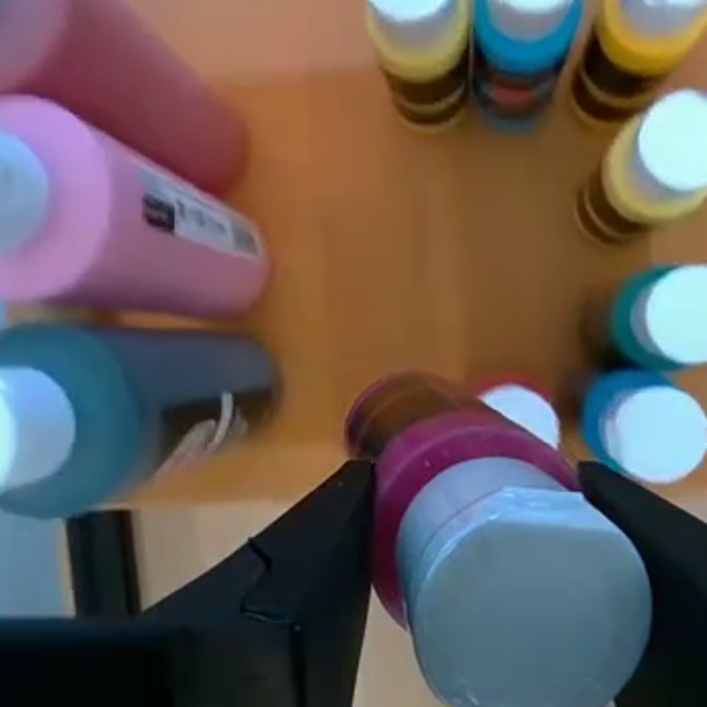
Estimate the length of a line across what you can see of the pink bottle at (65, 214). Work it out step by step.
Actual size ≈ 4.5 cm
Opposite edges: (58, 302), (74, 116)
Size in pixels = sqrt((74 - 58)^2 + (302 - 116)^2) = 187 px
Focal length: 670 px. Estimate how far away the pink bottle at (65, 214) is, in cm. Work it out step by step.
Distance = focal length * actual size / size in pixels = 670 * 4.5 / 187 = 16.1 cm
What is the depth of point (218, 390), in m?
0.215
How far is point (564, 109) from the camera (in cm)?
27.8
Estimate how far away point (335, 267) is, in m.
0.289
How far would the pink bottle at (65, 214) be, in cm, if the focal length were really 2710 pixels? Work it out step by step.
Distance = focal length * actual size / size in pixels = 2710 * 4.5 / 187 = 65.2 cm
